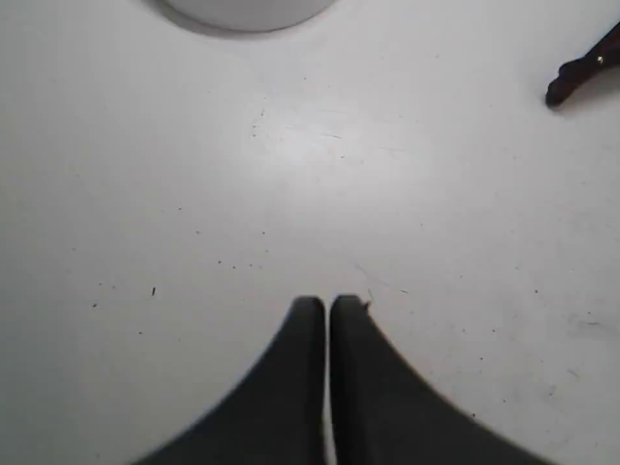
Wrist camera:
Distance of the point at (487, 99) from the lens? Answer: about 34.9 cm
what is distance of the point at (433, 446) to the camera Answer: about 6.5 cm
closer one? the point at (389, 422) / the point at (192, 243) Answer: the point at (389, 422)
